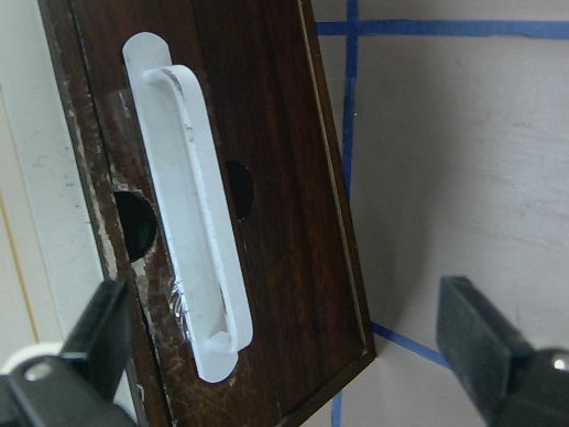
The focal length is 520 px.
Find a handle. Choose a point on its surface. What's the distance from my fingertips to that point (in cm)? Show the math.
Where the fingertips would meet: pixel (282, 285), depth ≈ 15.9 cm
Handle: pixel (187, 229), depth ≈ 28.6 cm
Ahead = object depth - fingertip depth = 28.6 - 15.9 = 12.7 cm
Right of the fingertips ≈ -4.3 cm
Down from the fingertips ≈ -0.1 cm
Straight-line distance = √(ahead² + right² + down²) = √(12.7² + (-4.3)² + (-0.1)²) = 13.4 cm
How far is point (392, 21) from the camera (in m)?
0.34
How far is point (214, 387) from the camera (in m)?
0.30
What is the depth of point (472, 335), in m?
0.12
